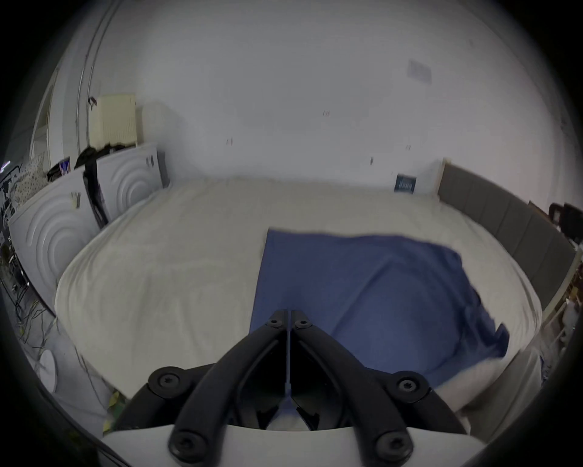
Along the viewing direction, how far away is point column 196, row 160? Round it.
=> About 111 centimetres
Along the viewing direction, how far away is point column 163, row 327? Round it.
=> About 24 centimetres
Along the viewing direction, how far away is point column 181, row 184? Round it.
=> About 94 centimetres
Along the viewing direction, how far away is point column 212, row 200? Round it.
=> About 72 centimetres
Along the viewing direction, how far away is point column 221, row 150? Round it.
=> About 107 centimetres
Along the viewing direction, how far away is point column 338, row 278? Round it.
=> About 37 centimetres
